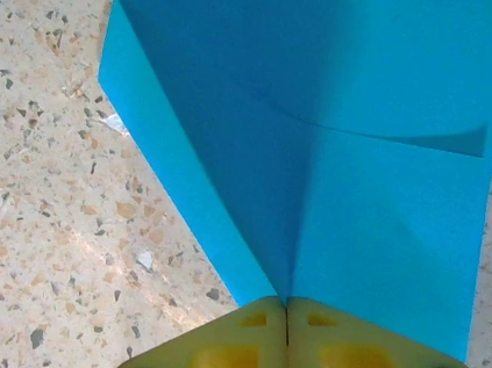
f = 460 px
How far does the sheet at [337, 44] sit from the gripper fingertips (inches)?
Around 2.5 in to the sheet at [337, 44].

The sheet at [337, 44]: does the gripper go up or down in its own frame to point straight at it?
Go up.

